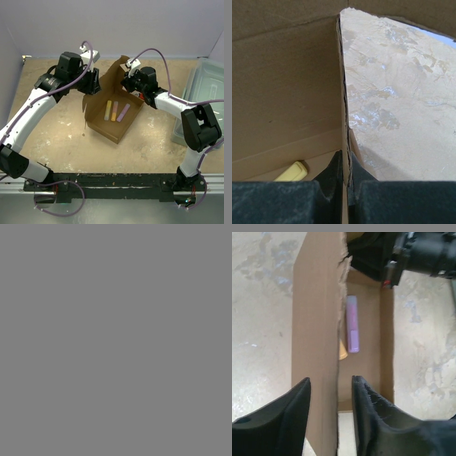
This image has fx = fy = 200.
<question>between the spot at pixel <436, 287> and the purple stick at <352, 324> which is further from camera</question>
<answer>It's the spot at pixel <436, 287>.</answer>
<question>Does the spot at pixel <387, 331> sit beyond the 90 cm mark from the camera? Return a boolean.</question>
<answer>False</answer>
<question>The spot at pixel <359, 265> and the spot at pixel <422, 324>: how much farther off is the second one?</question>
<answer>Roughly 19.1 cm farther from the camera.</answer>
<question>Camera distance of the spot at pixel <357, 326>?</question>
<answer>Its depth is about 40.9 cm.</answer>
